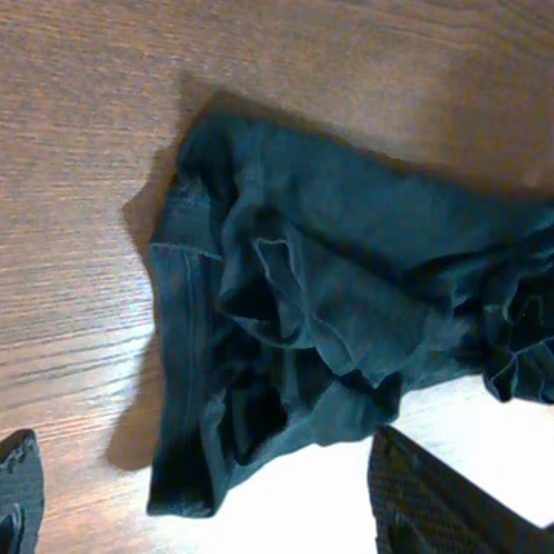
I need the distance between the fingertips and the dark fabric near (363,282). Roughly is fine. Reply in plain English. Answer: Close to 165 millimetres.
